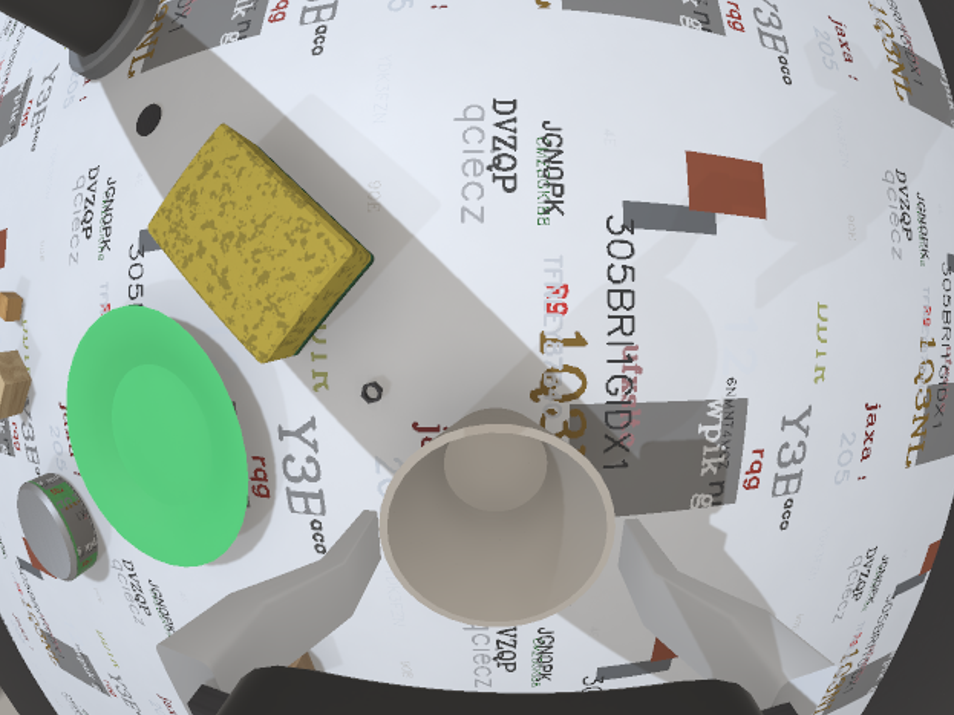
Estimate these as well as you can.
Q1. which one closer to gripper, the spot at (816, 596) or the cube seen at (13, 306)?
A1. the spot at (816, 596)

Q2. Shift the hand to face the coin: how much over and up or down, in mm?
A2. left: 232 millimetres, then up: 196 millimetres

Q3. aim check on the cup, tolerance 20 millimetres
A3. no

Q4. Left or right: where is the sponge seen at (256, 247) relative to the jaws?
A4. left

